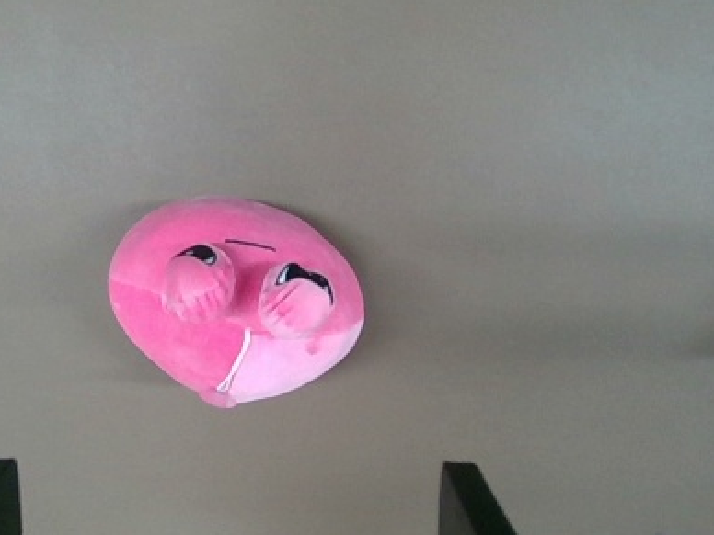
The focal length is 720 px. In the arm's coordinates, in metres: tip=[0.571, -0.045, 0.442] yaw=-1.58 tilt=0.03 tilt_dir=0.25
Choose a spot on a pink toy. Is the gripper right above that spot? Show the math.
Pink toy: pixel (229, 291)
Where the gripper would land: (261, 308)
Error right in the picture ≈ -0.020 m
Error up in the picture ≈ 0.011 m
Picture right, in the arm's axes = (cos(yaw), sin(yaw)) = (cos(-1.58), sin(-1.58)) = (-0.009, -1.000)
Picture up, in the arm's axes = (-sin(yaw), cos(yaw)) = (1.000, -0.009)
Move = error right * picture right + error up * picture up = -0.020 * (-0.009, -1.000) + 0.011 * (1.000, -0.009) = (0.011, 0.020) m
Goal = tip + move = (0.571, -0.045) + (0.011, 0.020) = (0.582, -0.025) m
Length of the move = sqrt(0.011^2 + 0.020^2) = 0.023 m
Lined up (within 0.02 m)? 0.023 >= 0.02, so no
